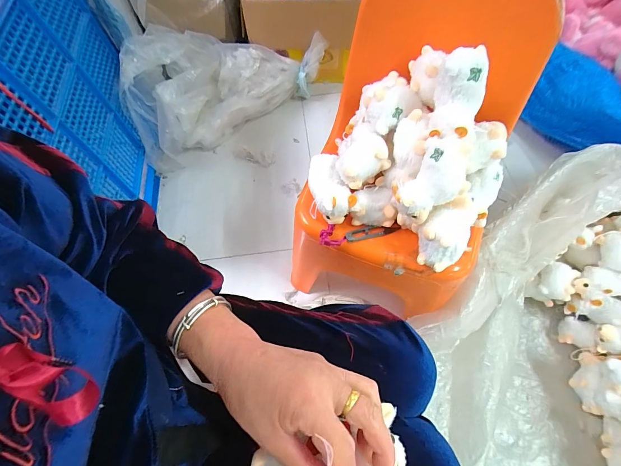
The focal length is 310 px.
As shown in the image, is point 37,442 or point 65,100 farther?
point 65,100

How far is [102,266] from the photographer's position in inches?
12.00

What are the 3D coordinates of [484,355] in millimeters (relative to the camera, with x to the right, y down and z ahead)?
(342, 242, 615)

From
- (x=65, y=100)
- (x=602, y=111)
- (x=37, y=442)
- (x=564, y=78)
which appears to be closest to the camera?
(x=37, y=442)

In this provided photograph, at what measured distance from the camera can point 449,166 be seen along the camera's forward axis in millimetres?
414

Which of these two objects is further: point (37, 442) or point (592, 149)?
point (592, 149)

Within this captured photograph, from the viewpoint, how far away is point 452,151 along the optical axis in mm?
415

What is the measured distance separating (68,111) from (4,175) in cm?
58.4

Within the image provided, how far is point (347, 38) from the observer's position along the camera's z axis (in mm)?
1009

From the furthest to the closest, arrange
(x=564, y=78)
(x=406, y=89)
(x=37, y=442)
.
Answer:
(x=564, y=78) → (x=406, y=89) → (x=37, y=442)

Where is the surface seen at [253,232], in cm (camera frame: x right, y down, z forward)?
(-18.6, -0.1, 102.1)

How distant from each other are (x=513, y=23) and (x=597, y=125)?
55.5cm

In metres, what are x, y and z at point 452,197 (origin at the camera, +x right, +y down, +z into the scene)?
(0.196, -0.048, 0.432)

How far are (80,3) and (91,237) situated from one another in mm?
791

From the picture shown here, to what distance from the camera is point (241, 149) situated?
1018 mm

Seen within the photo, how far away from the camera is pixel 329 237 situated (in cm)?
51.9

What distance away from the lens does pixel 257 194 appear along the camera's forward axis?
39.19 inches

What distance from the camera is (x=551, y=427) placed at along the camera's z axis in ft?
2.212

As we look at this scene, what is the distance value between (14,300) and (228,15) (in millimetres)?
1083

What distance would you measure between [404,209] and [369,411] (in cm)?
29.3

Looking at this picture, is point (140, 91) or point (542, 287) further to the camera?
point (140, 91)

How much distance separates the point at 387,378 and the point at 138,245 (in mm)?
287

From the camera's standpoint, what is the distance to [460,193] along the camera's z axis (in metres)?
0.435
